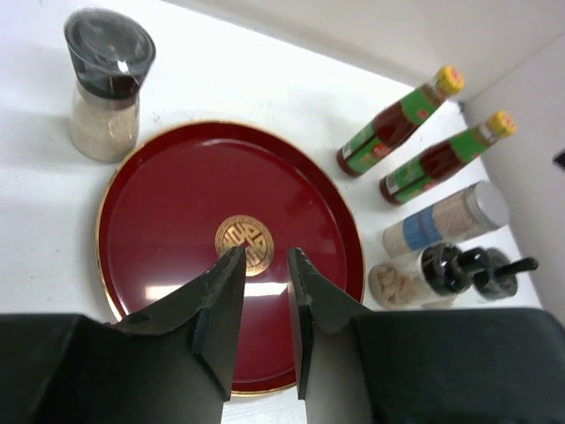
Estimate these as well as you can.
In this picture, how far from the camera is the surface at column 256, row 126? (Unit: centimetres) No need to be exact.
Roughly 43 centimetres
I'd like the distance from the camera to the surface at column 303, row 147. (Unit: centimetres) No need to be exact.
Roughly 50 centimetres
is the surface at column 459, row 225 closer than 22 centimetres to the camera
No
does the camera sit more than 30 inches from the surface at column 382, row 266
No
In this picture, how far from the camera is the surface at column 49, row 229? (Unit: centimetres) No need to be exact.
Roughly 31 centimetres
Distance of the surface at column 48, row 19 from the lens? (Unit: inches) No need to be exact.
Roughly 15 inches
